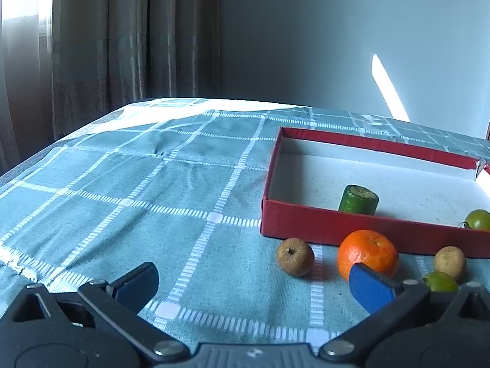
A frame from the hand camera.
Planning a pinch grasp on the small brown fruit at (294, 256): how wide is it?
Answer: about 0.025 m
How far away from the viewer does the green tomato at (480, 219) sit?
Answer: about 0.212 m
